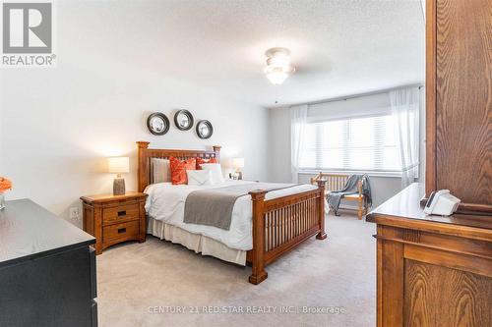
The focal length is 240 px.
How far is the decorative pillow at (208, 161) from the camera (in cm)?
414.8
